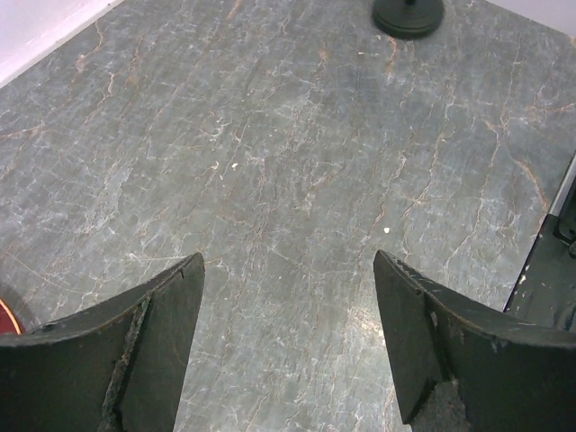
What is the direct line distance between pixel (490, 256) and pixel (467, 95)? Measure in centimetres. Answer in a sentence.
Measured in 3D, the distance from pixel (490, 256) to pixel (467, 95) is 24.0 centimeters.

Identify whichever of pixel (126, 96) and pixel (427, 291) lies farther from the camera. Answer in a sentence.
Looking at pixel (126, 96) and pixel (427, 291), the one further back is pixel (126, 96).

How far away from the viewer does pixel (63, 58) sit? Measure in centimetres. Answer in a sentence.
Pixel (63, 58) lies at roughly 51.9 centimeters from the camera.

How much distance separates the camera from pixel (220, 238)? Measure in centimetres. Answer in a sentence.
In this image, the depth of pixel (220, 238) is roughly 40.8 centimeters.

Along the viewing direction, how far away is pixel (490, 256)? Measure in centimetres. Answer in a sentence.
Pixel (490, 256) appears at a camera distance of 40.3 centimeters.

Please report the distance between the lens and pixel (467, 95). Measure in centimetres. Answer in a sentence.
Along the camera's viewing axis, pixel (467, 95) is 50.1 centimeters out.

